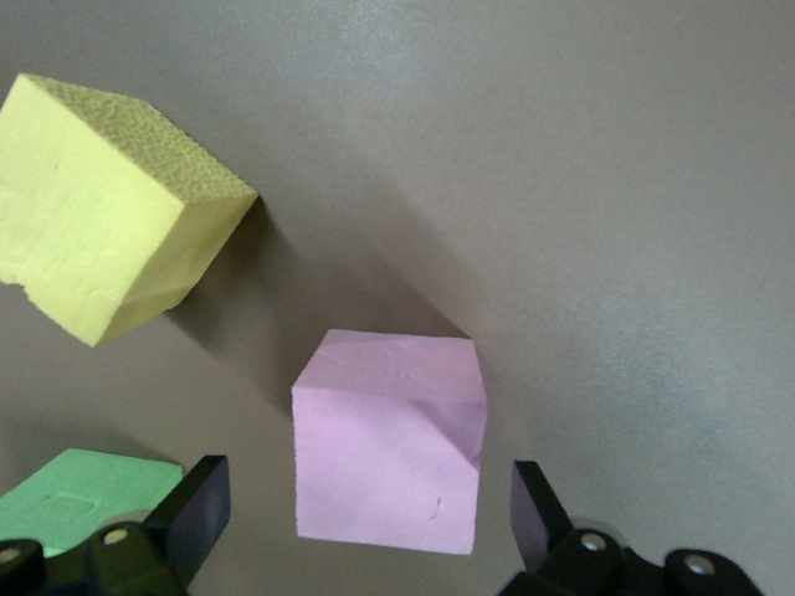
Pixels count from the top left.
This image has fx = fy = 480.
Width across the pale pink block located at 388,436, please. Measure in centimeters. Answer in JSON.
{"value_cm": 6.2}
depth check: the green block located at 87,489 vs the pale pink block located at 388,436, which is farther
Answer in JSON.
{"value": "green block"}
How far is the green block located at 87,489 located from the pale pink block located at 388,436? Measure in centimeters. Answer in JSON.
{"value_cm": 15.4}
